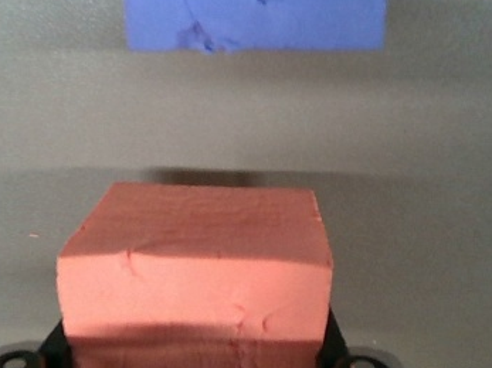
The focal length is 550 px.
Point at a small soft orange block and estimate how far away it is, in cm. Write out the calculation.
Location: (194, 289)
Opposite edges: (64, 322), (325, 322)
Apparent size = 325 − 64 = 261 px
Actual size ≈ 5.8 cm
Depth = focal length × actual size / apparent size = 550 × 5.8 / 261 = 12.2 cm
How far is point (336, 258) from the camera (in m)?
0.207
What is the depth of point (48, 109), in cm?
19.5
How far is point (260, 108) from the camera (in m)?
0.194
